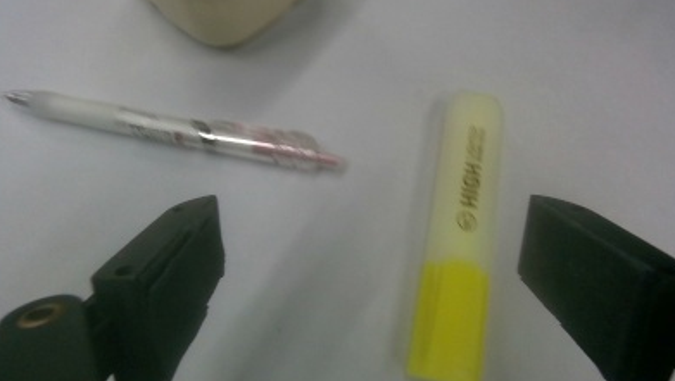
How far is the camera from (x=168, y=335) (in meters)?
0.068

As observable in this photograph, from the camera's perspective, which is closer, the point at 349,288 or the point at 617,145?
the point at 349,288

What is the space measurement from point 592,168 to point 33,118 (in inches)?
9.98

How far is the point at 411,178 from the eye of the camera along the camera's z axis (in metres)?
0.165

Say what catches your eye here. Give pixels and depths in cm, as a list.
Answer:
- highlighter [458,250]: 13.9 cm

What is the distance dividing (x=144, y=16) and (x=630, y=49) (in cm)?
26.0

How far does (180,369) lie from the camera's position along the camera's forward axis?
0.424 feet

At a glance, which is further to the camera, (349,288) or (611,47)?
(611,47)

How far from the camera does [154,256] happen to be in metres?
0.068

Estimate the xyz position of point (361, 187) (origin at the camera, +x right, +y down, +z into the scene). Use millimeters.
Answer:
(10, -1, 161)

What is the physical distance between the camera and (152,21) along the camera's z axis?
188 millimetres

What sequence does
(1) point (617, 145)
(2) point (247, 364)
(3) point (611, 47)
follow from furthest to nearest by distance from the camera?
(3) point (611, 47) > (1) point (617, 145) > (2) point (247, 364)

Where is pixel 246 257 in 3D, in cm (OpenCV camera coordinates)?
(-3.6, 2.6, 14.6)

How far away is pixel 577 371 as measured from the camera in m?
0.139

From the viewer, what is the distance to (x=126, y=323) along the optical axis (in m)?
0.063

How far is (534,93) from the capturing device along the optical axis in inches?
7.41

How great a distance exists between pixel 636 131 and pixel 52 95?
0.883 feet

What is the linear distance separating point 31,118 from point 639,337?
8.60 inches
